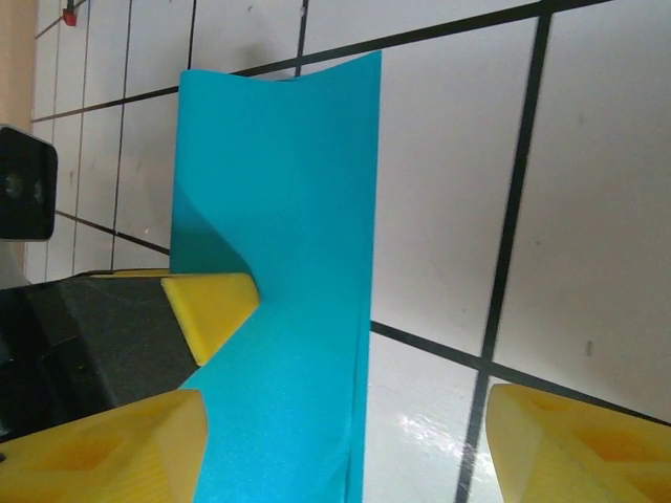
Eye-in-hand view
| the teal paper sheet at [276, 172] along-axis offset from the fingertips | 10.2 cm |
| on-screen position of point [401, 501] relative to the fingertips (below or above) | below |
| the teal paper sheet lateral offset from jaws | 2.7 cm to the left |
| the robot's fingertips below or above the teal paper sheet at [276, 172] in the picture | below |
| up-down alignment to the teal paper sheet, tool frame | 2.7 cm up |
